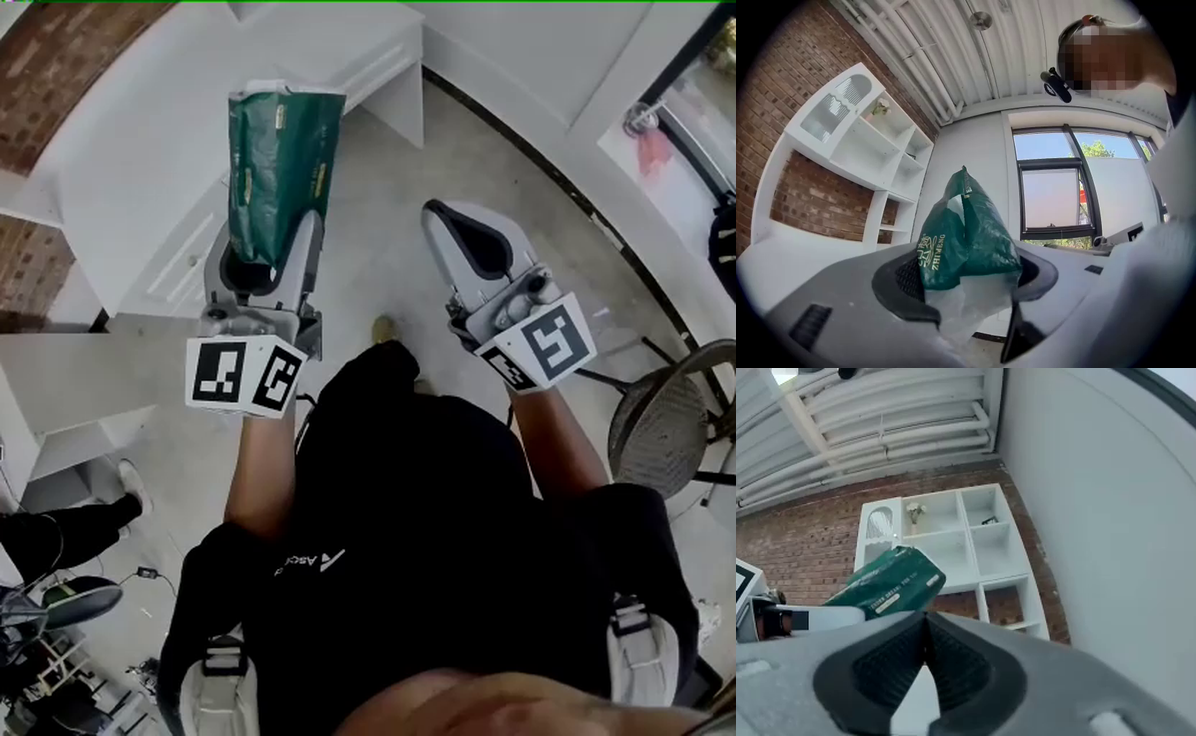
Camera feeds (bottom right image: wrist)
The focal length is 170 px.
In terms of distance to the camera, between the spot at pixel (841, 441) and the pack located at (885, 580) the larger belongs to the spot at pixel (841, 441).
From the camera's viewpoint, the farther of the spot at pixel (879, 521) and the spot at pixel (1070, 413) is the spot at pixel (879, 521).
The real-world distance between the spot at pixel (879, 521) and the pack located at (885, 580) is approximately 1029 millimetres.
